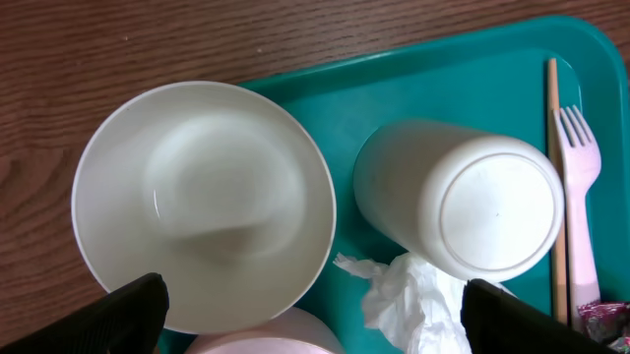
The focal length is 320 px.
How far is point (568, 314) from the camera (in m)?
0.216
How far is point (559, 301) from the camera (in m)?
0.212
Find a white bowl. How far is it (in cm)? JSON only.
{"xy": [204, 193], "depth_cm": 19.0}
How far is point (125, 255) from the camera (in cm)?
16.0
